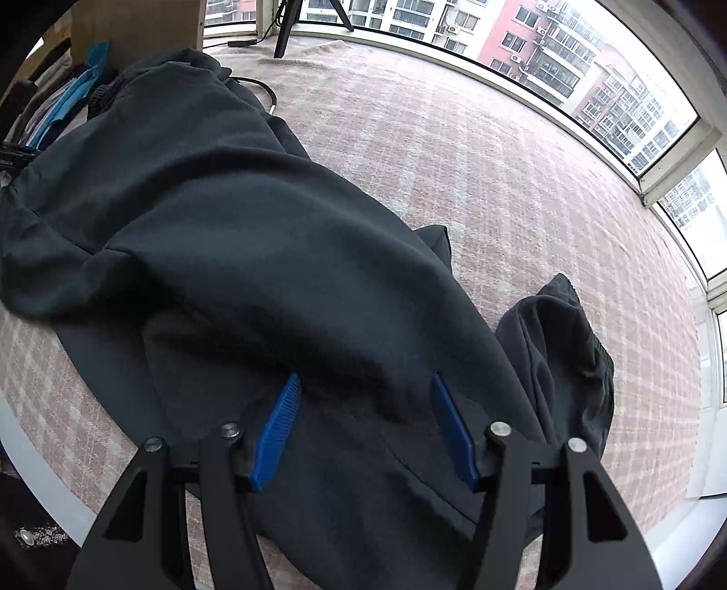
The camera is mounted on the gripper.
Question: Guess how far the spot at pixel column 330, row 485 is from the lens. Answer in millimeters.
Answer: It's about 124 millimeters away.

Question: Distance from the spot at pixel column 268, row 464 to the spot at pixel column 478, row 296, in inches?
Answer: Approximately 7.0 inches.

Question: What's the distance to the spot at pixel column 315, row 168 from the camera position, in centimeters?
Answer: 15.5 centimeters or so.

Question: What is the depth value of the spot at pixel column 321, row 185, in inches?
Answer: The depth is 6.1 inches.

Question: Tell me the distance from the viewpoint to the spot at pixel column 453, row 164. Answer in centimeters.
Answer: It's about 24.1 centimeters away.

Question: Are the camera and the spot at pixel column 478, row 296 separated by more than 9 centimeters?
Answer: Yes.

